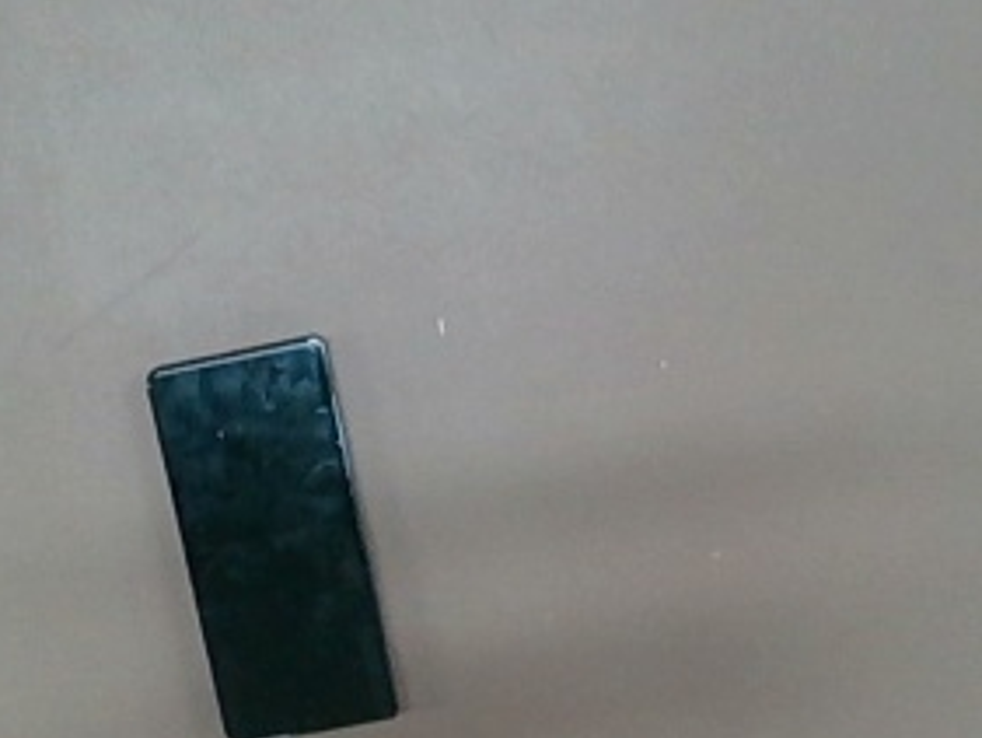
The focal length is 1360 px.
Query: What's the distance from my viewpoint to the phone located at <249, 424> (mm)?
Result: 536 mm.
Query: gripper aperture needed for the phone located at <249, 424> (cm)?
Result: 7.0 cm.
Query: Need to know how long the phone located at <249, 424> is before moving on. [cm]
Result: 15.6 cm.
